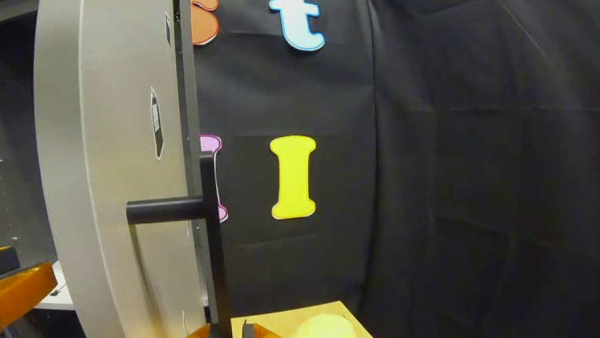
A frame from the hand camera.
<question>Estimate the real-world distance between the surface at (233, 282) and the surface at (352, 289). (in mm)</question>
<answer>From the surface at (233, 282) to the surface at (352, 289) it is 527 millimetres.</answer>
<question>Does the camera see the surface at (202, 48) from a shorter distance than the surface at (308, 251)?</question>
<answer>Yes.</answer>
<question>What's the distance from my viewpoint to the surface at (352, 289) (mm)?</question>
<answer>The depth of the surface at (352, 289) is 1266 millimetres.</answer>
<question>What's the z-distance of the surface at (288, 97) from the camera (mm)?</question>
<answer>The range from the camera to the surface at (288, 97) is 1069 millimetres.</answer>
